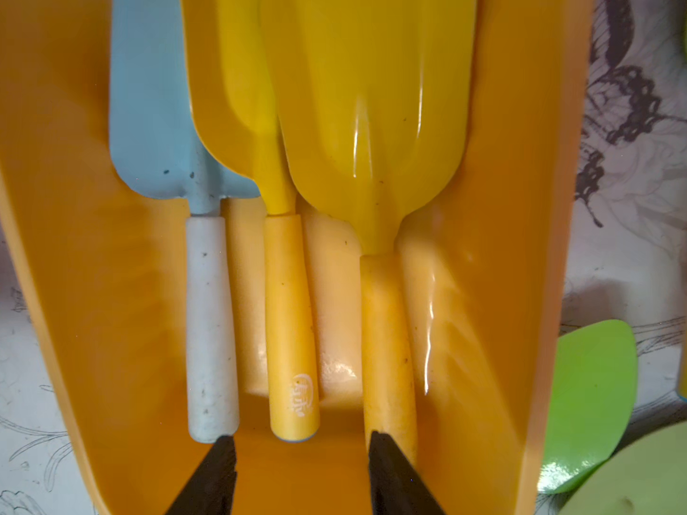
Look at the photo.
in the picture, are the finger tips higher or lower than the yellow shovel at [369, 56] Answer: lower
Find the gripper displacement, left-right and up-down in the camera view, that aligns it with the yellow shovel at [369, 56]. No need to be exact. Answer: right 2 cm, up 10 cm
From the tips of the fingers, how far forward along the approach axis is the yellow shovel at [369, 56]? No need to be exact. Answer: 6 cm
